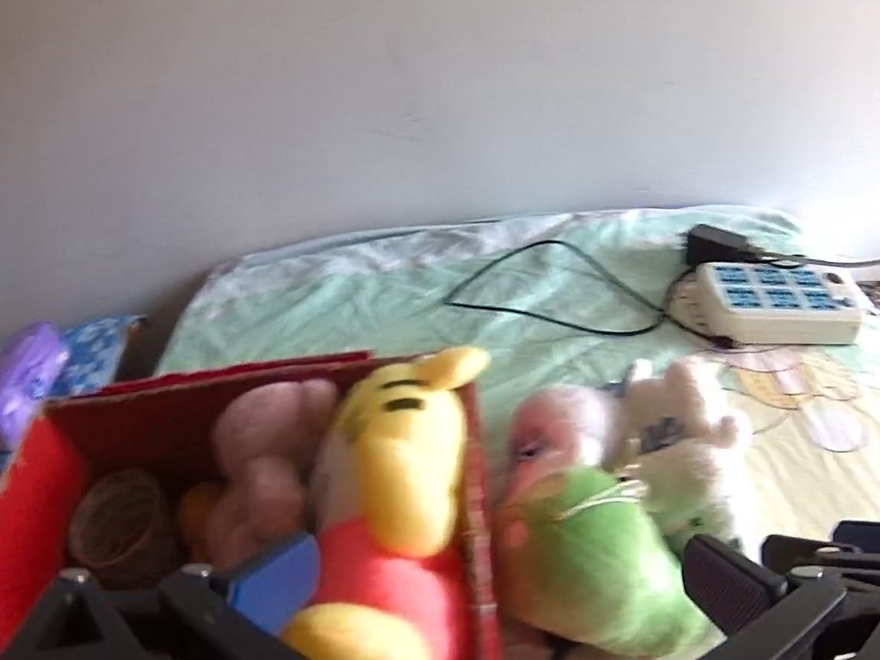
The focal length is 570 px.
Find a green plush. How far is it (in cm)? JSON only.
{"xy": [588, 568], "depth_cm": 23.4}
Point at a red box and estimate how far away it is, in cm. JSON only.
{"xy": [152, 424], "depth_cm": 30.9}
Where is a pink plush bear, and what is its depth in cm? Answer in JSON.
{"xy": [266, 438], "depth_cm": 25.8}
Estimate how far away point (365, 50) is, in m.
0.524
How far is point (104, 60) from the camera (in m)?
0.456
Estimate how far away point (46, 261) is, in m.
0.614
